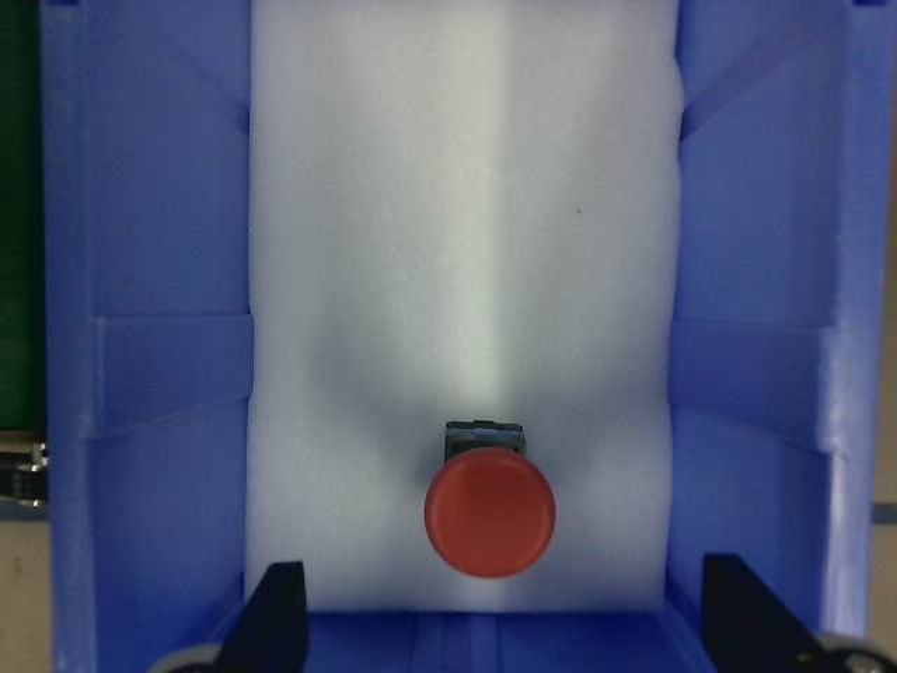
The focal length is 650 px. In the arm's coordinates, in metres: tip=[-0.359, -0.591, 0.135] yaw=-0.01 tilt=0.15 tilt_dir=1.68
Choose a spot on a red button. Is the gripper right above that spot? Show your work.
Red button: at (491, 515)
Where the gripper would land: (494, 541)
Offset right in the image ~ 0.000 m
Offset up in the image ~ 0.008 m
Image right, in the arm's axes = (cos(yaw), sin(yaw)) = (cos(-0.01), sin(-0.01)) = (1.000, -0.010)
Image up, in the arm's axes = (-sin(yaw), cos(yaw)) = (0.010, 1.000)
Move = offset right * image right + offset up * image up = 0.000 * (1.000, -0.010) + 0.008 * (0.010, 1.000) = (0.000, 0.008) m
Target = tip + move = (-0.359, -0.591) + (0.000, 0.008) = (-0.359, -0.583) m
Distance to move = sqrt(0.000**2 + 0.008**2) = 0.008 m
Lined up (within 0.02 m)? 0.008 < 0.02, so yes
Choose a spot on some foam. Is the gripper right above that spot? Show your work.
Foam: at (464, 211)
Where the gripper would land: (494, 541)
Offset right in the image ~ -0.005 m
Offset up in the image ~ 0.112 m
Image right, in the arm's axes = (cos(yaw), sin(yaw)) = (cos(-0.01), sin(-0.01)) = (1.000, -0.010)
Image up, in the arm's axes = (-sin(yaw), cos(yaw)) = (0.010, 1.000)
Move = offset right * image right + offset up * image up = -0.005 * (1.000, -0.010) + 0.112 * (0.010, 1.000) = (-0.004, 0.112) m
Target = tip + move = (-0.359, -0.591) + (-0.004, 0.112) = (-0.363, -0.479) m
Distance to move = sqrt((-0.004)**2 + 0.112**2) = 0.112 m
Lined up (within 0.02 m)? 0.112 >= 0.02, so no
